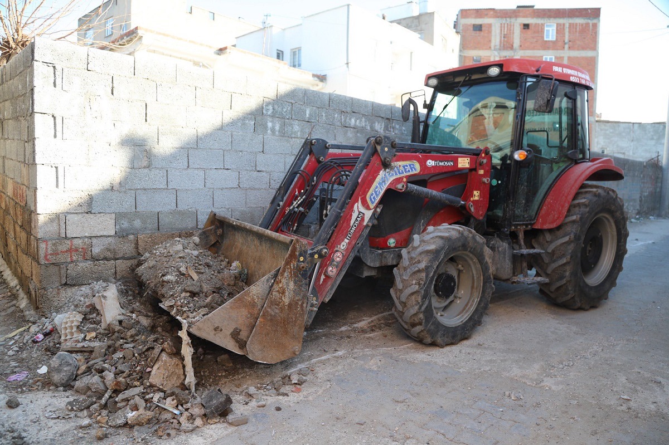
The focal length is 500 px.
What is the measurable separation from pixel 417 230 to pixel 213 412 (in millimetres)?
2568

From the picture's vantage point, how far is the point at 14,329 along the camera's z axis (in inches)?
182

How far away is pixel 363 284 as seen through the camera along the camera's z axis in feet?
21.0

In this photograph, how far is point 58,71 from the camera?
14.8ft

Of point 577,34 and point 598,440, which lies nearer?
point 598,440

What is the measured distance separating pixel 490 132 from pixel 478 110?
28 centimetres

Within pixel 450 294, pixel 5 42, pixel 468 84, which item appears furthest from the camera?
pixel 5 42

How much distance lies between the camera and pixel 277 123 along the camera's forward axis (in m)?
6.12

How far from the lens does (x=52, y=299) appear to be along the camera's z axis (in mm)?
4586

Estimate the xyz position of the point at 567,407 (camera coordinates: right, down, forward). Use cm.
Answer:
(158, 126, 338)

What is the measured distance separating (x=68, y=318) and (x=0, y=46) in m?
4.97

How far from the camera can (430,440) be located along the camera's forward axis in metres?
2.97

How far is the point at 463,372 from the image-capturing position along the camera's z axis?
3.93 meters

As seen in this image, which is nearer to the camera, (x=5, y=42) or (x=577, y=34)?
(x=5, y=42)

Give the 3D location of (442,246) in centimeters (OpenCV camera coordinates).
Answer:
(92, 20, 422)

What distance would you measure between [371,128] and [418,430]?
4956 mm

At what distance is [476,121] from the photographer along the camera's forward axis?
17.8ft

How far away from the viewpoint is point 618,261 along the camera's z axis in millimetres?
6105

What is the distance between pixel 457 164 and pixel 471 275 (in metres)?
1.09

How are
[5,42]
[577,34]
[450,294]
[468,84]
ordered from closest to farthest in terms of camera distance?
[450,294] < [468,84] < [5,42] < [577,34]

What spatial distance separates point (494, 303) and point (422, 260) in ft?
6.74

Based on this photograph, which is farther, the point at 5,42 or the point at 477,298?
the point at 5,42

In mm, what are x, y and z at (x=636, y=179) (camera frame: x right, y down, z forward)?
(9976, -1434, 16469)
